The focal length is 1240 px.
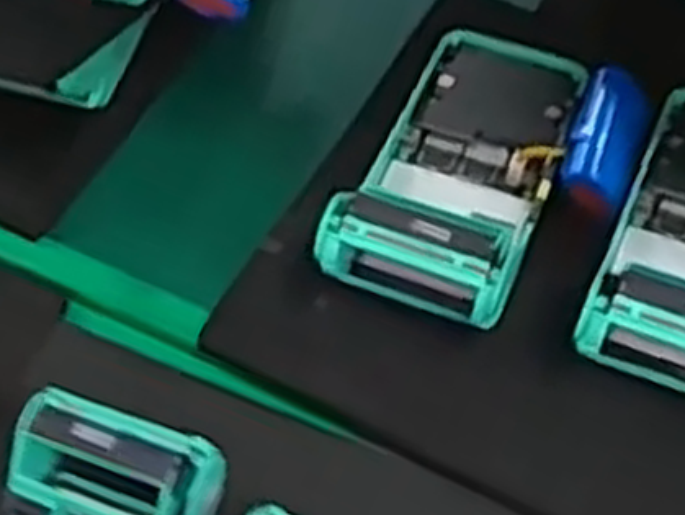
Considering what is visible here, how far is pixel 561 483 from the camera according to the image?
0.52 m

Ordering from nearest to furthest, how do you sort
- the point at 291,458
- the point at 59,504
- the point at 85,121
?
the point at 59,504
the point at 291,458
the point at 85,121

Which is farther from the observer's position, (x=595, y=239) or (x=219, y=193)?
(x=219, y=193)

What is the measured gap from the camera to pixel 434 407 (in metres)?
0.54

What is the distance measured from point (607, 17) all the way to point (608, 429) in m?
0.22

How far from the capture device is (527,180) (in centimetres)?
57.3

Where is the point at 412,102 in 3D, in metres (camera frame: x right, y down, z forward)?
(0.033, -0.074, 0.599)

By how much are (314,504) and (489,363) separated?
0.323 ft

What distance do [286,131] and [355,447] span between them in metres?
0.19

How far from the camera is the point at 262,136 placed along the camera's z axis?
63.0 cm

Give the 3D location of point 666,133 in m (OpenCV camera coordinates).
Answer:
(0.148, -0.057, 0.586)

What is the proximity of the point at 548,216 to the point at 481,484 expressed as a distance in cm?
12.2

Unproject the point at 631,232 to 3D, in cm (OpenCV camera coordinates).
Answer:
(12.6, -1.0, 55.8)

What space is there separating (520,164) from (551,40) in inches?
3.17

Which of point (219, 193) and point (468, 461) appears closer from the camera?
point (468, 461)

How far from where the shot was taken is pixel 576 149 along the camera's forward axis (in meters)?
0.57

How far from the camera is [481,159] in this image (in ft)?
1.93

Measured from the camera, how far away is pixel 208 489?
459 millimetres

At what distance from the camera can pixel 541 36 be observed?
622mm

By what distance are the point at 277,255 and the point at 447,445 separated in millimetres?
114

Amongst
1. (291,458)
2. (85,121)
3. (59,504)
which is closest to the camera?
(59,504)

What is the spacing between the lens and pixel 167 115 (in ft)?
2.03

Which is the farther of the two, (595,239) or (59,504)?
(595,239)
